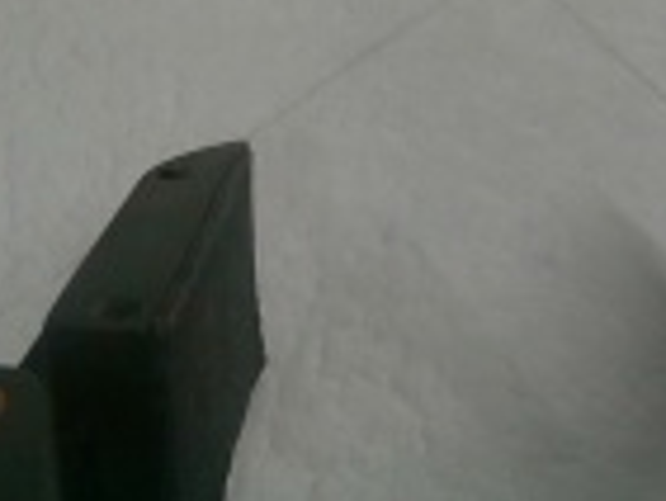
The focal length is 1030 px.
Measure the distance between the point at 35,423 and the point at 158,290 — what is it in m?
0.012

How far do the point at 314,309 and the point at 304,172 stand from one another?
0.057 feet

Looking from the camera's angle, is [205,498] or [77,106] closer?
[205,498]

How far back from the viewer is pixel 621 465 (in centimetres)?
10.9

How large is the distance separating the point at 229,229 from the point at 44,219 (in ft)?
0.140

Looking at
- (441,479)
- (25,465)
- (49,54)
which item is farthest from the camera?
(49,54)

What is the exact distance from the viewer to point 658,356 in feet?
0.372

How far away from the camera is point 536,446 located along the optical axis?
0.110 m

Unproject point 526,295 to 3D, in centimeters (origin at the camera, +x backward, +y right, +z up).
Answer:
(-11.7, 2.2, -0.5)

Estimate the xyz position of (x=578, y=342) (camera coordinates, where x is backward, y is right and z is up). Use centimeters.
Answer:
(-11.4, 2.8, -1.0)

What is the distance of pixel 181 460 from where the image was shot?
0.237 ft

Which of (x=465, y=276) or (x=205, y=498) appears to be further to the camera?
(x=465, y=276)

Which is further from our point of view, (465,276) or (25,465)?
(465,276)

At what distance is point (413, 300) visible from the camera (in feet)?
0.383

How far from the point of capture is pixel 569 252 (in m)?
0.118

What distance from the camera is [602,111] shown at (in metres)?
0.125

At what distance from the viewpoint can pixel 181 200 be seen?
8.5cm

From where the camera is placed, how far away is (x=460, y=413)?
0.112m

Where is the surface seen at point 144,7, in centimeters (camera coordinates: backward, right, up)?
(-13.3, -2.4, 3.2)

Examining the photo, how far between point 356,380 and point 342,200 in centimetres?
2.2

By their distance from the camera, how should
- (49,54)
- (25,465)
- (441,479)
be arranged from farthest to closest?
(49,54), (441,479), (25,465)
